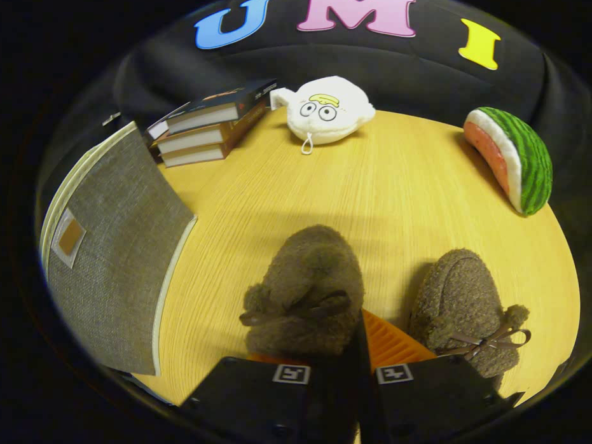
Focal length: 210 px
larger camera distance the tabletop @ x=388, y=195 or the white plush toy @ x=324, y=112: white plush toy
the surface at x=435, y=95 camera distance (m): 0.434
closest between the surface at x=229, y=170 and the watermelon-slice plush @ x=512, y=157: watermelon-slice plush @ x=512, y=157
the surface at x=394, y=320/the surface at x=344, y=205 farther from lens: surface at x=344, y=205
